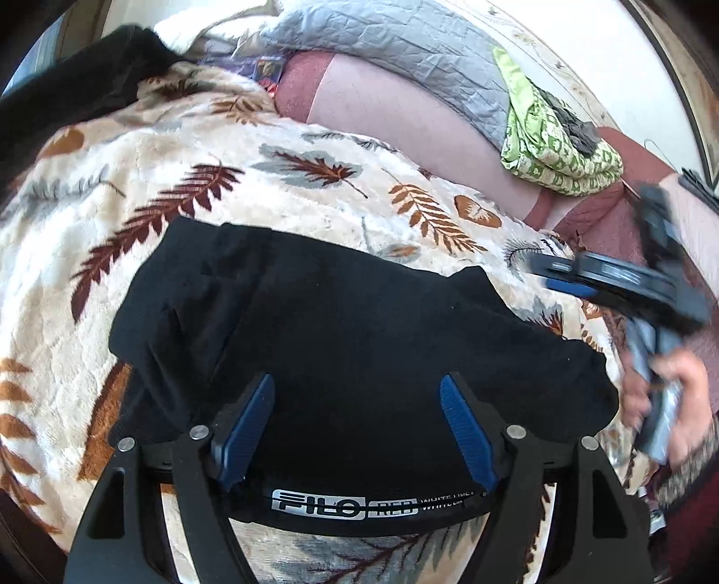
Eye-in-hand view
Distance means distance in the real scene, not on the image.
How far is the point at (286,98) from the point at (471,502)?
Estimated: 687 millimetres.

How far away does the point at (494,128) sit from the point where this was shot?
Approximately 484 millimetres.

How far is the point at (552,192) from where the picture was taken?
The point at (552,192) sits about 617 millimetres away.

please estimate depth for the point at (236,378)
Depth: 116 millimetres.

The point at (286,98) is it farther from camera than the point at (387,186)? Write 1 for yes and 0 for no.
1

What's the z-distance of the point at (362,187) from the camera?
That's 343 millimetres.

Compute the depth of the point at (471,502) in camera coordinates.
About 127 millimetres.

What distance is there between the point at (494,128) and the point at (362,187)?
Estimated: 416 millimetres.

